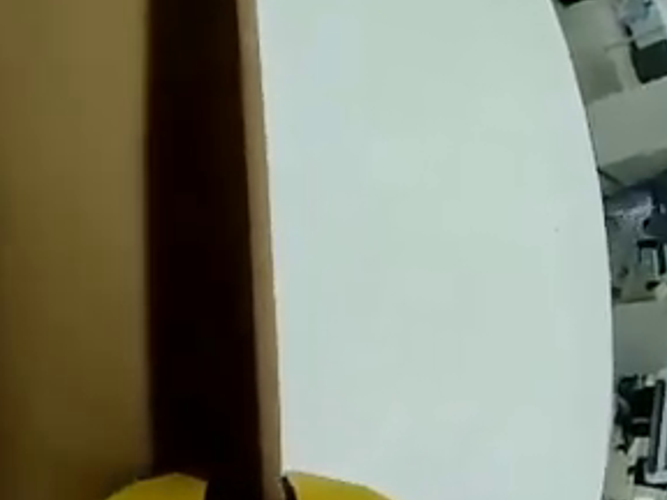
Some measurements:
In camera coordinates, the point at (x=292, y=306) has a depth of 29.3 centimetres.
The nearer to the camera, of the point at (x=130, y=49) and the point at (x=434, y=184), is the point at (x=130, y=49).
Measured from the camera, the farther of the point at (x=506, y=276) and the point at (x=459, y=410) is the point at (x=506, y=276).
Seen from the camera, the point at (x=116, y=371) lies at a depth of 11.2 centimetres.
